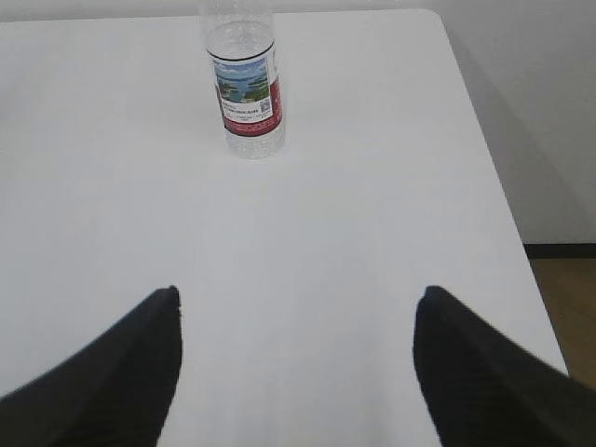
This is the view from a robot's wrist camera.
Q: Figure out whether point column 387, row 85 or point column 116, row 427 is nearer the camera.
A: point column 116, row 427
Q: Judging from the image, how far is point column 406, row 27 from point column 116, row 427? Use centimetres.
A: 66.1 cm
Q: Give the depth of point column 172, row 158 relative to the camera. Use centimetres.
A: 50.0 cm
